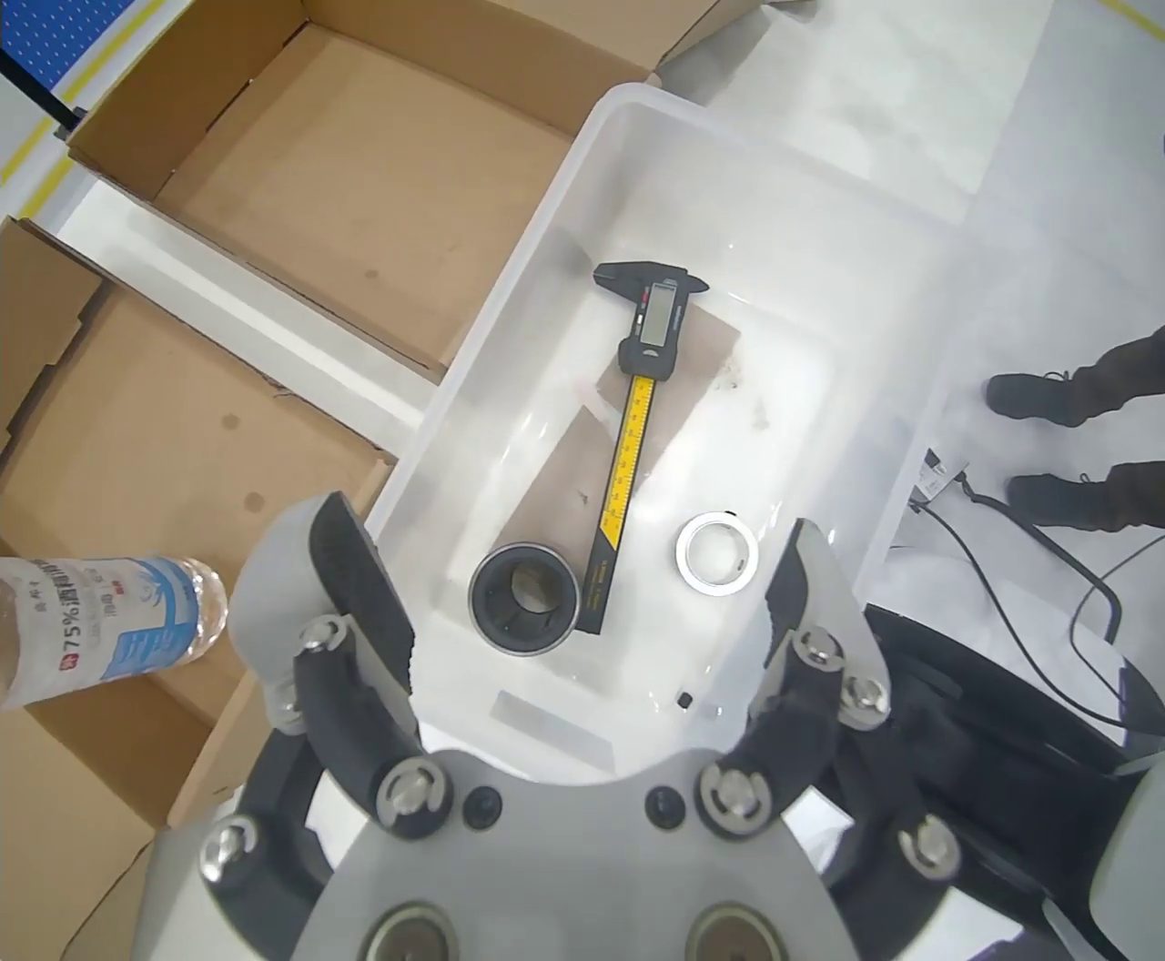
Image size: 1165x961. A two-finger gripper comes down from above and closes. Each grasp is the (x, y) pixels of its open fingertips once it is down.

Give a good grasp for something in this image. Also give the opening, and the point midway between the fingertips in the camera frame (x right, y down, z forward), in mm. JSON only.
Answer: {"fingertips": [[484, 540], [579, 648]], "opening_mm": 76, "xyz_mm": [-23, 49, 231]}

